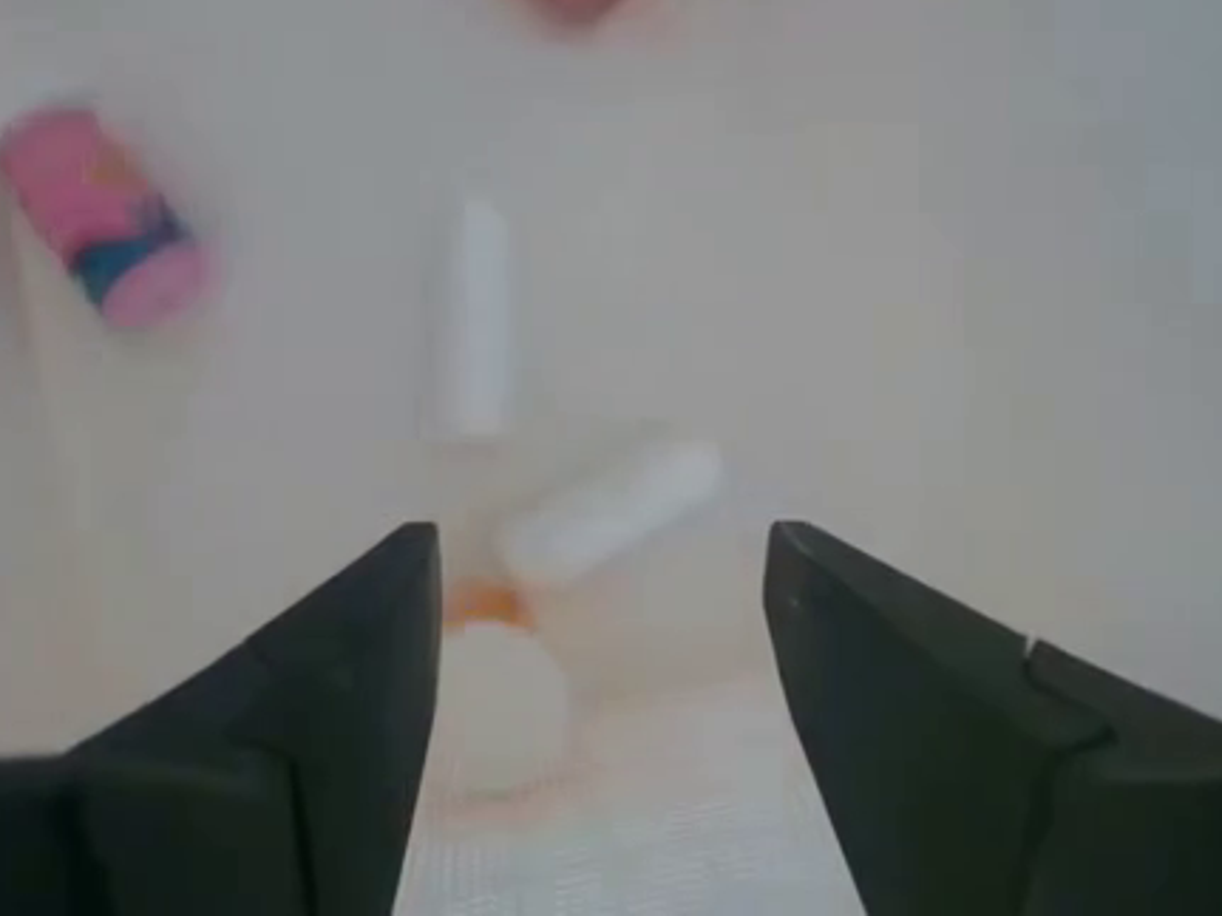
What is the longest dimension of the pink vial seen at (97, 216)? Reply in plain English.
Tip to tip, the pink vial seen at (97, 216) measures about 0.073 metres.
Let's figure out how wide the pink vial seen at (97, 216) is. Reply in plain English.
To fit around the pink vial seen at (97, 216), the fingers should spread 0.036 metres.
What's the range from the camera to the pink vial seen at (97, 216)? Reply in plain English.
By my estimate, the pink vial seen at (97, 216) is 0.275 metres from the camera.
